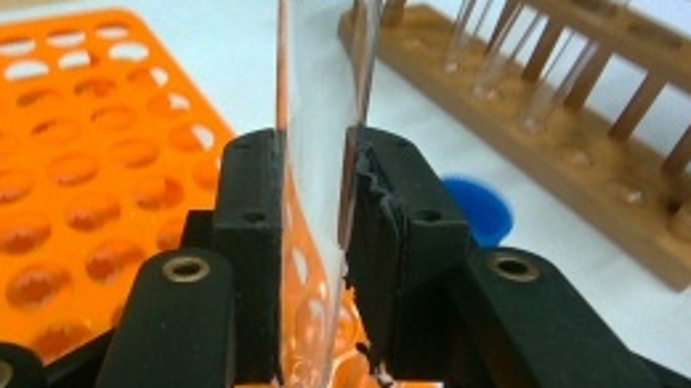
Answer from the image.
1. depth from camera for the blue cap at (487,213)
10.6 cm
